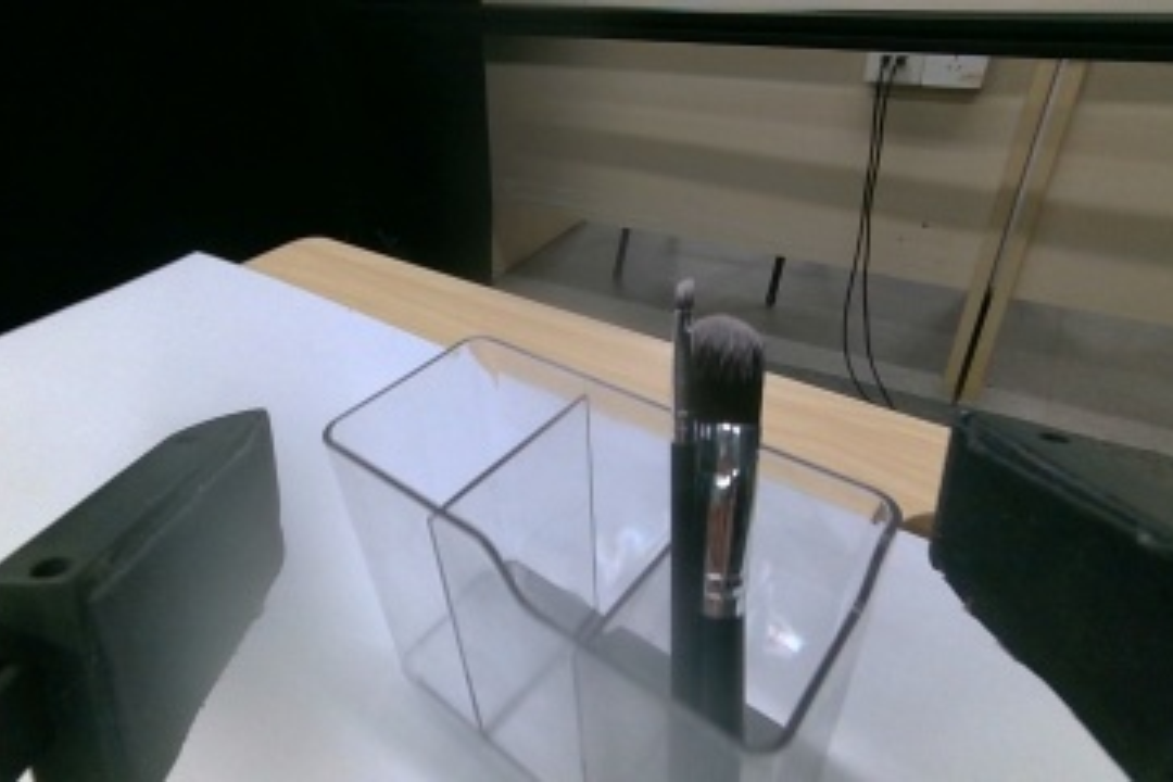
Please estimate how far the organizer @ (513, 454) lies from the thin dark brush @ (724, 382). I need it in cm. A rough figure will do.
5 centimetres
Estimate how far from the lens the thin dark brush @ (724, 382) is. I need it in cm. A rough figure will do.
16 centimetres
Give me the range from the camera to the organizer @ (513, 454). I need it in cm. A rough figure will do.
18 centimetres
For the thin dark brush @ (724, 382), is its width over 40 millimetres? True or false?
false
